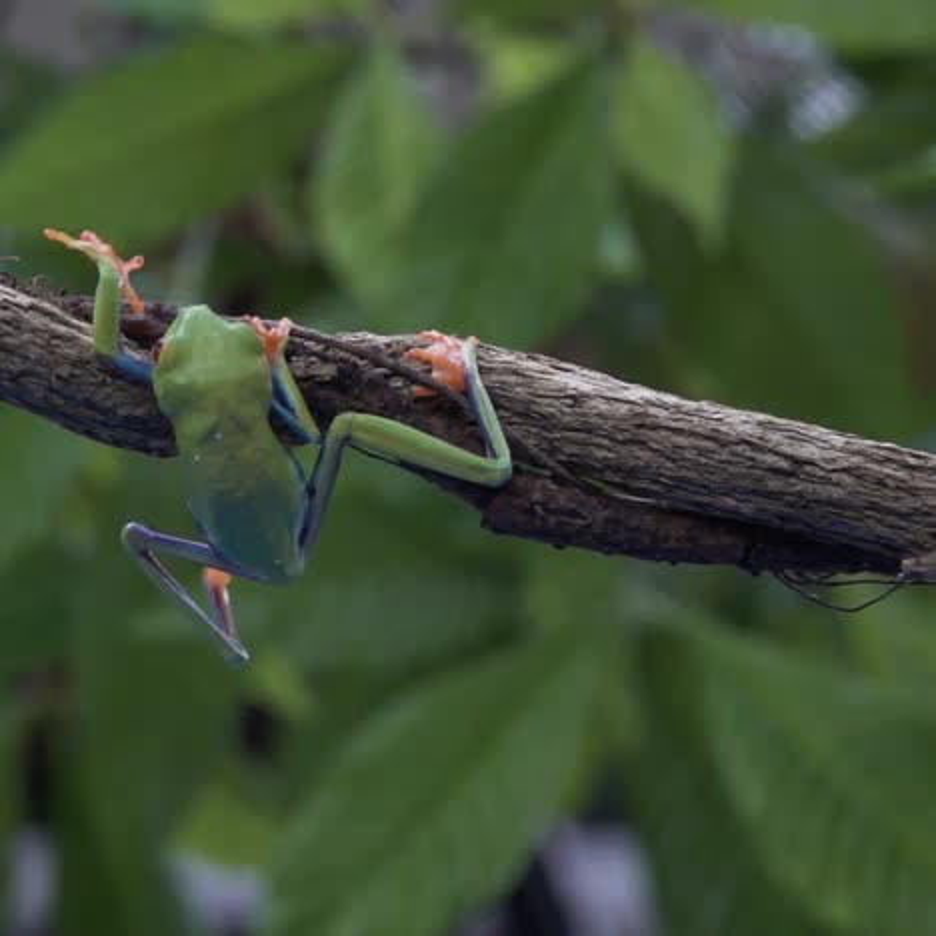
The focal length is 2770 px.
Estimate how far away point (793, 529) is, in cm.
49.4
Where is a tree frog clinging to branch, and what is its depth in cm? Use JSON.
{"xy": [247, 447], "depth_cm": 51.0}
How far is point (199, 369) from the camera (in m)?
0.498
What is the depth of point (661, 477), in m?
0.485
